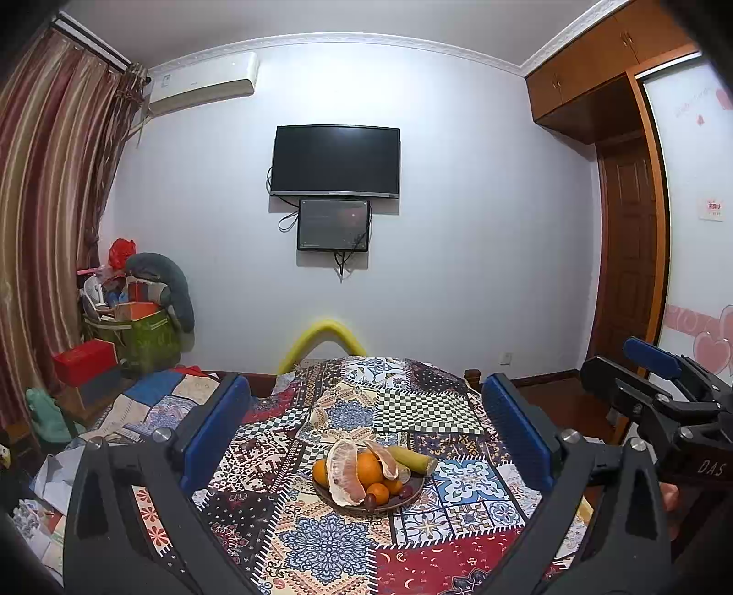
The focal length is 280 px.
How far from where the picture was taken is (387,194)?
4.972ft

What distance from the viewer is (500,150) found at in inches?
62.06

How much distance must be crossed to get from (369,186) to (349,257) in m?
0.430

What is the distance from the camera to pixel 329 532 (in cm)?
29.5

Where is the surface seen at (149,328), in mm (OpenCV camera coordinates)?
(-1225, 189, 1227)

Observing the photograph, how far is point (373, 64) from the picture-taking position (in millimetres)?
1413

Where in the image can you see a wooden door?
(630, 256)

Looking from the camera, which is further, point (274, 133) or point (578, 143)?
point (578, 143)

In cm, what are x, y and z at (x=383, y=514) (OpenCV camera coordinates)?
(2.5, 34.3, 34.3)

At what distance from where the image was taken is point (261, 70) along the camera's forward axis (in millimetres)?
1353

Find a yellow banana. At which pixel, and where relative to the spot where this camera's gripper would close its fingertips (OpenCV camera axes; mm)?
[415, 459], offset (85, 255, 302)

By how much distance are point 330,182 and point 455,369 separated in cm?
142.6

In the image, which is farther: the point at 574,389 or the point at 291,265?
the point at 574,389

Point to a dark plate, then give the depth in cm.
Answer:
[395,503], 35.1 cm

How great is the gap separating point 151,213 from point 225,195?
60.0 centimetres

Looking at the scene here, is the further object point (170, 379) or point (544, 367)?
point (544, 367)

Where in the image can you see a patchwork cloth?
(330, 545)

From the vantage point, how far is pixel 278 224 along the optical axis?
5.100ft

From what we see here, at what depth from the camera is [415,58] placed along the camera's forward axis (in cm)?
142.1

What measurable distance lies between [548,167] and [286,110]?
1875mm

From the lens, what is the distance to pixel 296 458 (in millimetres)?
469
